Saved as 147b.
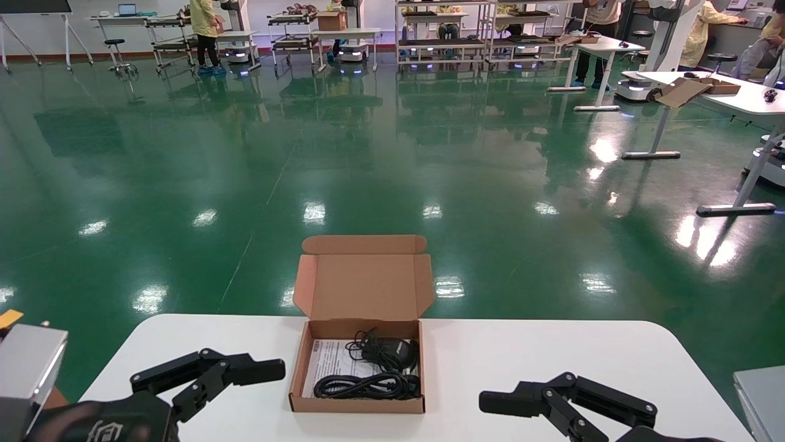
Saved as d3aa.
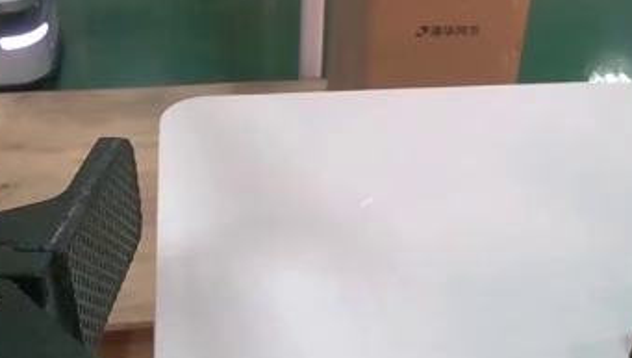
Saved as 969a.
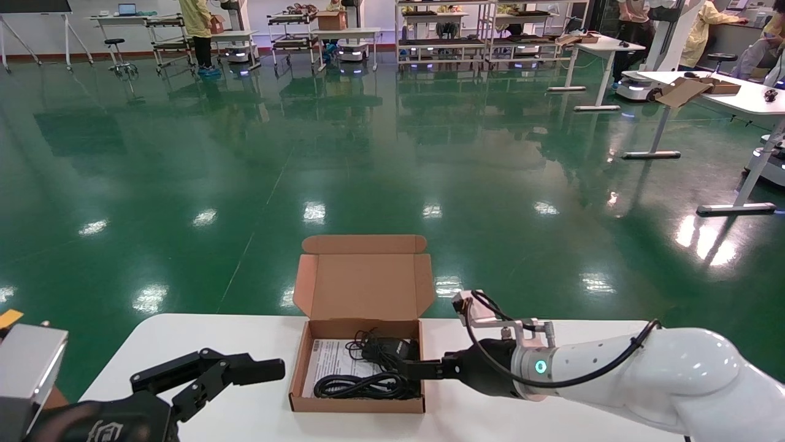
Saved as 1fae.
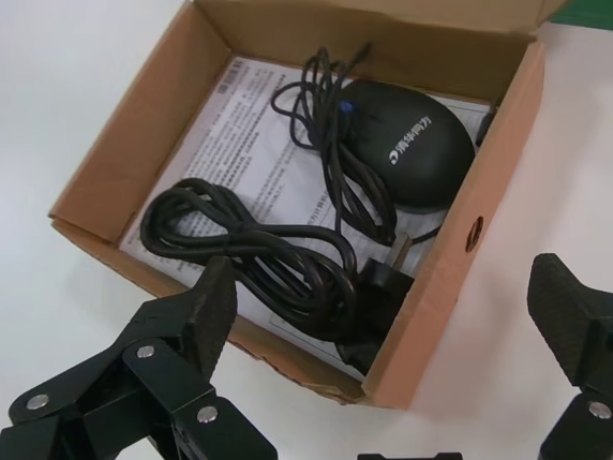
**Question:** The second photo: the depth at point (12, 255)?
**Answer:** 11.4 centimetres.

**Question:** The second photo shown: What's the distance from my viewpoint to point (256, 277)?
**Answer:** About 69.7 centimetres.

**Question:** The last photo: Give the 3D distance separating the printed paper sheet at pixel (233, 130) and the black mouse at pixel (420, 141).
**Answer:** Approximately 15.3 centimetres.

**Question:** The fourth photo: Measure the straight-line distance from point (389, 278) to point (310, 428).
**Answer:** About 9.4 centimetres.

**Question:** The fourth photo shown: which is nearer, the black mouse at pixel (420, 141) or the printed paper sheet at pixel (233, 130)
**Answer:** Looks like the black mouse.

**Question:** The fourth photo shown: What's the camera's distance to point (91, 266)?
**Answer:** 35.6 centimetres from the camera.

